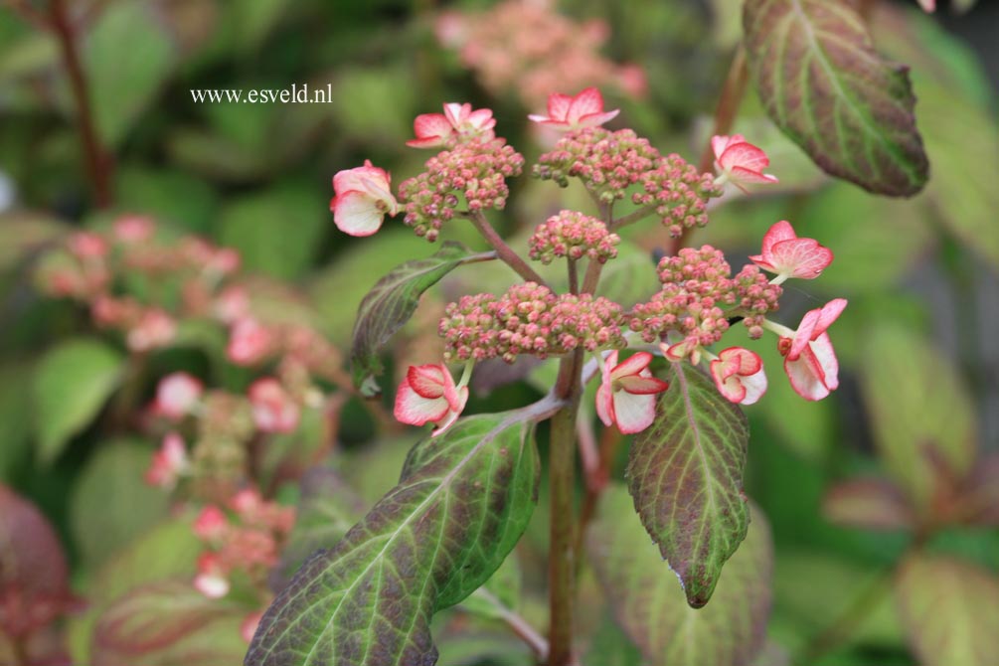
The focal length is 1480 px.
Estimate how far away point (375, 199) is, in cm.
29.6
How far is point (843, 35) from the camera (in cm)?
36.5
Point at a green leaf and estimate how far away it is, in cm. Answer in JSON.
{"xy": [691, 479], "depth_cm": 27.3}
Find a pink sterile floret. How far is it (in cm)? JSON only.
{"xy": [813, 353], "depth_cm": 27.7}
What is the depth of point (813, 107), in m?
0.356
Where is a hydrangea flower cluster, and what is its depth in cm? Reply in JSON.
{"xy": [594, 241], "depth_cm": 28.6}
